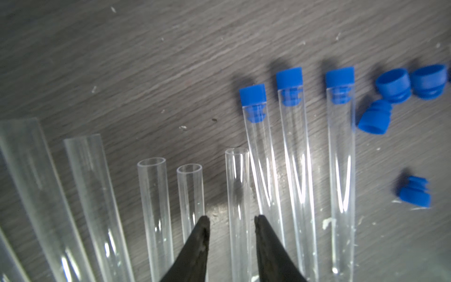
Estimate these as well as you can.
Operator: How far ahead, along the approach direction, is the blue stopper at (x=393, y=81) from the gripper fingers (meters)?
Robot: 0.043 meters
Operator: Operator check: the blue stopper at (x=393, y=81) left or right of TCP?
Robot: right
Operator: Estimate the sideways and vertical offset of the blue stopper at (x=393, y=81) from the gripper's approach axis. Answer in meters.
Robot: right 0.107 meters, up 0.072 meters
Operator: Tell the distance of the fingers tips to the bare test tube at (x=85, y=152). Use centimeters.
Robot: 9.4 centimeters
